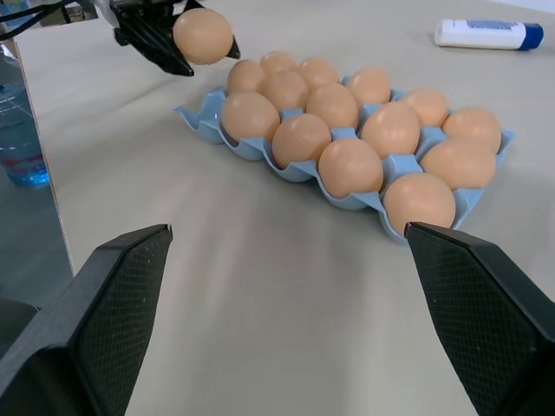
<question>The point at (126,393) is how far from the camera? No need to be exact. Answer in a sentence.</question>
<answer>It's roughly 0.07 metres from the lens.</answer>
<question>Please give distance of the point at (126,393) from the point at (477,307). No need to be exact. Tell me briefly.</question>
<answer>Roughly 0.07 metres.</answer>
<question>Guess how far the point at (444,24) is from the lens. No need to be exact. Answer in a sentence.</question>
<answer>The point at (444,24) sits about 0.48 metres away.</answer>
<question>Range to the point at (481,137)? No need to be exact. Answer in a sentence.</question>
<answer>I'd estimate 0.26 metres.</answer>
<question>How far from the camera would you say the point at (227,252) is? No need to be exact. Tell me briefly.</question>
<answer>Roughly 0.23 metres from the viewpoint.</answer>
